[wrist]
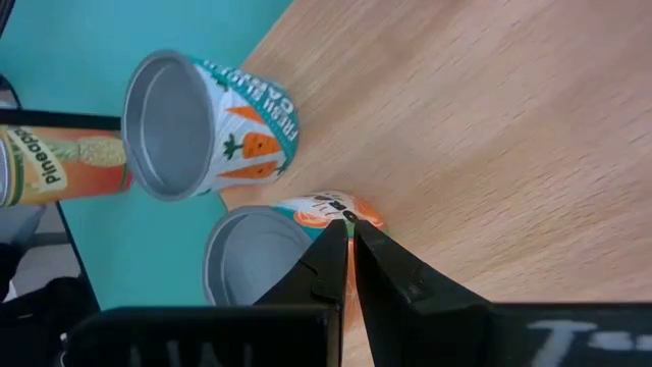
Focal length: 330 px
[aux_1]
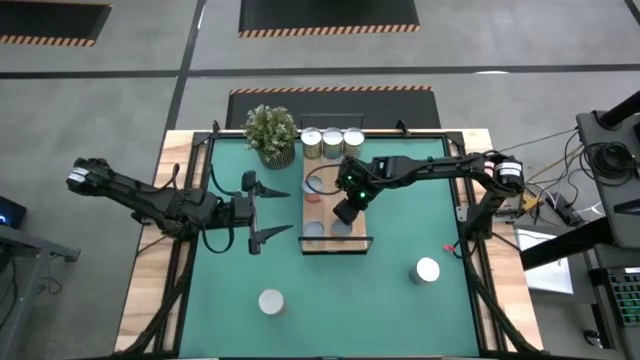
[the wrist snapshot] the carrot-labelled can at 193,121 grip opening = 5.9 cm
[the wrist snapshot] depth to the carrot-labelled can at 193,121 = 14.1 cm
